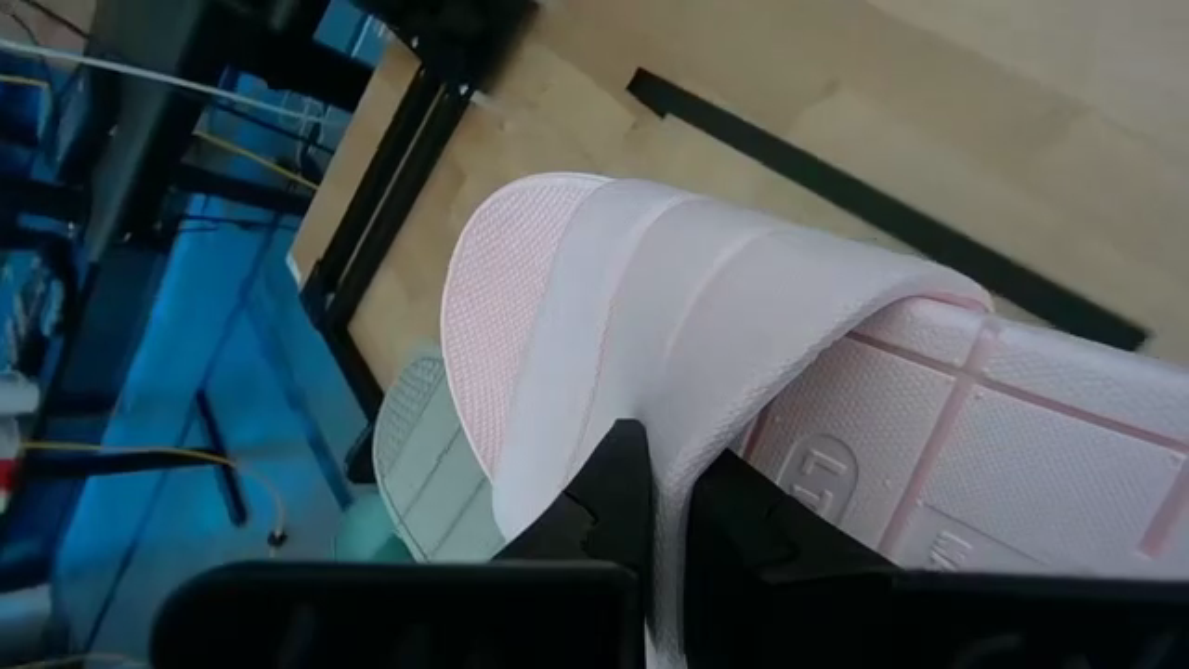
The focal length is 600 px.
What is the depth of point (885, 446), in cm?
9.6
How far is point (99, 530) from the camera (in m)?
3.536
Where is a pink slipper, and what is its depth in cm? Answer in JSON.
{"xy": [745, 354], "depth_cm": 8.7}
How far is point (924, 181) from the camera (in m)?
0.365
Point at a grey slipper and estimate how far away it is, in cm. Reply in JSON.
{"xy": [426, 463], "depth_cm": 29.1}
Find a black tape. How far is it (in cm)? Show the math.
Location: (874, 205)
Edges: (631, 82), (1140, 348)
Size in pixels = √((1140 − 631)² + (348 − 82)²) = 574 px
True size ≈ 38.1 cm
Distance from the camera = focal length × true size / size in pixels = 600 × 38.1 / 574 = 39.8 cm
